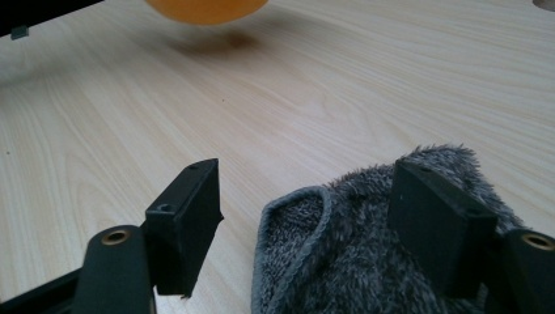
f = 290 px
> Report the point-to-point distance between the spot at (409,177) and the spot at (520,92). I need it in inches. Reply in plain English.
The real-world distance between the spot at (409,177) and the spot at (520,92) is approximately 7.6 in.
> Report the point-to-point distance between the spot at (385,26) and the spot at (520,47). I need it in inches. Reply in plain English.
The real-world distance between the spot at (385,26) and the spot at (520,47) is approximately 4.7 in.
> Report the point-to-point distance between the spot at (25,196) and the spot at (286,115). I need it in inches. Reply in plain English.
The real-world distance between the spot at (25,196) and the spot at (286,115) is approximately 7.7 in.
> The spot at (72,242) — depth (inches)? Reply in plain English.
Measured from the camera, the spot at (72,242) is 6.7 in away.
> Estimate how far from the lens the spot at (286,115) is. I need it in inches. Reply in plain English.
From the lens, the spot at (286,115) is about 8.8 in away.
